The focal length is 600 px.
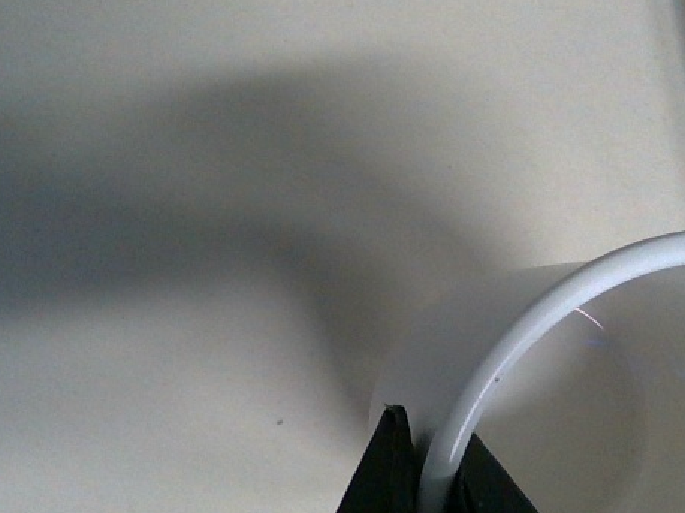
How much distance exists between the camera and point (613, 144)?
22.1cm

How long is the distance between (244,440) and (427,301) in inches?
2.95

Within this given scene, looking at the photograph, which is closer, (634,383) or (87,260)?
(634,383)

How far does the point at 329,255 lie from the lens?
201 millimetres

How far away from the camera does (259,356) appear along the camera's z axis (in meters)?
0.19

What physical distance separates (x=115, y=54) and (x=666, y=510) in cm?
21.7

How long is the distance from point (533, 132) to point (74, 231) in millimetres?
162

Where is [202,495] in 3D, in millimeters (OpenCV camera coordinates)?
(-43, 74, 181)

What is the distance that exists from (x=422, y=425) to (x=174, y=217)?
13.7 cm

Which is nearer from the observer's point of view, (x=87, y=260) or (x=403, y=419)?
(x=403, y=419)

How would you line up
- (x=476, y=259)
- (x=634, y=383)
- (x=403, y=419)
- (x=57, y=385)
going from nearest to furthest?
1. (x=403, y=419)
2. (x=634, y=383)
3. (x=57, y=385)
4. (x=476, y=259)

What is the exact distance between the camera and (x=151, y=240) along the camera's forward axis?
0.20m

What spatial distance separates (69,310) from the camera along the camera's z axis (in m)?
0.19

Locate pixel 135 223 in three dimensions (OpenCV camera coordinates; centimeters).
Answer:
(-6.7, -1.0, 19.8)

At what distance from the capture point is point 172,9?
215 millimetres

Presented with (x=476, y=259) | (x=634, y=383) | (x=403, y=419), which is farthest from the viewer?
(x=476, y=259)

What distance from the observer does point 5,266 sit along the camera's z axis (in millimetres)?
192

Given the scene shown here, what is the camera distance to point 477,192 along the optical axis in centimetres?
21.2

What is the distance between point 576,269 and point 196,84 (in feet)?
0.54

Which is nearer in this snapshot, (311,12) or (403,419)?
(403,419)

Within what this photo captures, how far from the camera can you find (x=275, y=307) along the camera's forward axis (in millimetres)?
196

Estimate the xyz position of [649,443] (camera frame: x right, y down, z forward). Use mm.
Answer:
(85, 52, 158)

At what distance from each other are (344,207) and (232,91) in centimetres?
5.6
